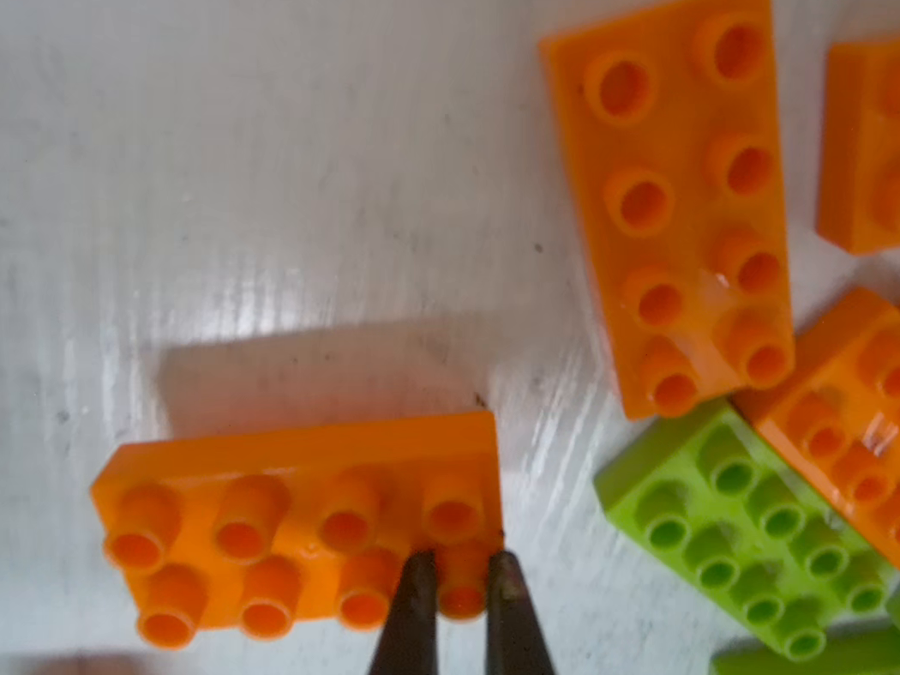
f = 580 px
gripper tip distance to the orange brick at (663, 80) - 3.3 inches
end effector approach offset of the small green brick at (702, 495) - 0.8 inches
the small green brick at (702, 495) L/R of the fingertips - right
